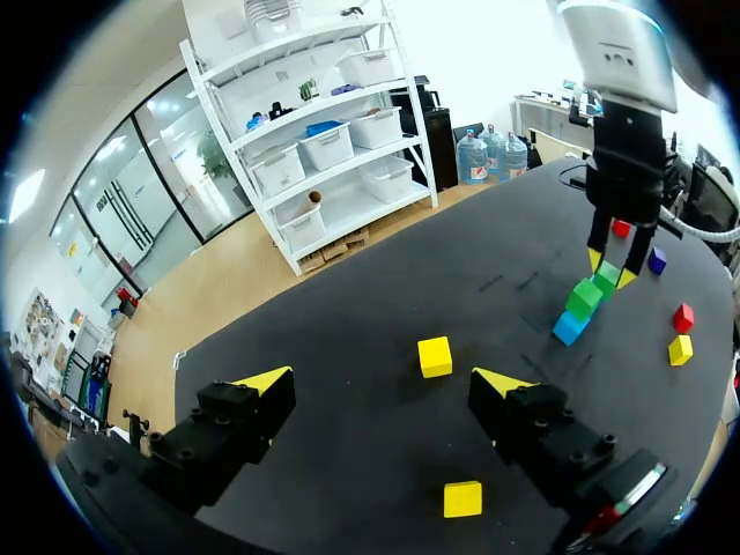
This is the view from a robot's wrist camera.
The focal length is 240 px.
Question: The spot at (353, 191) is how far from the camera? Round it.
Answer: Roughly 180 centimetres

Question: Give me the range from the camera to the spot at (254, 323). Round it.
Answer: Roughly 35 centimetres

Question: Based on this photo, what's the distance between the spot at (488, 120) and the spot at (353, 191)? Round it.
Answer: Roughly 159 centimetres

Question: depth from camera for the spot at (496, 130)
Round it.
Answer: Roughly 196 centimetres

Question: How far off is the spot at (454, 205) from whoever took this picture? Round it.
Answer: Roughly 43 centimetres

Question: Could you estimate how far the spot at (246, 125) is from the camera? Round it.
Answer: Roughly 106 centimetres

Question: In the actual world, the spot at (246, 125) is how far from the spot at (496, 130)? Round it.
Answer: Roughly 229 centimetres

